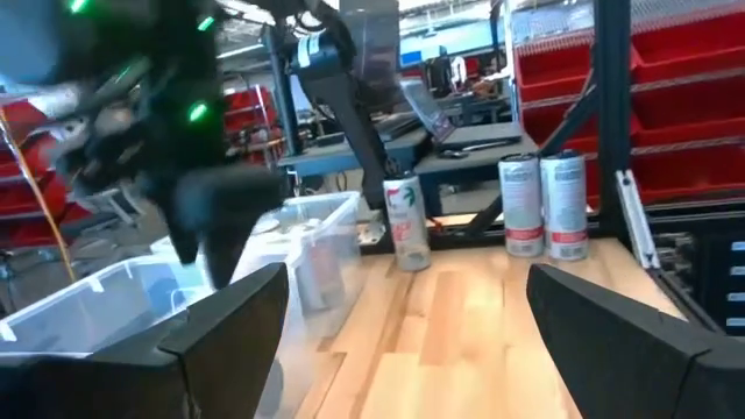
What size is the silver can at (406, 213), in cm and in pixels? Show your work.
Real size ≈ 15.1 cm
Edges: (401, 179), (416, 270)
Size in pixels = √((416 − 401)² + (270 − 179)²) = 92 px
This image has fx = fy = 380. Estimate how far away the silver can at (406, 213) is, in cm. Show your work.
Depth = focal length × real size / size in pixels = 380 × 15.1 / 92 = 62.4 cm
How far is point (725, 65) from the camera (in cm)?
180.3
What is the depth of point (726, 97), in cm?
185.8
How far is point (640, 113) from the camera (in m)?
2.002
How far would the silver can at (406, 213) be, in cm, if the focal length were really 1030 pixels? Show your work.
Depth = focal length × real size / size in pixels = 1030 × 15.1 / 92 = 169.1 cm
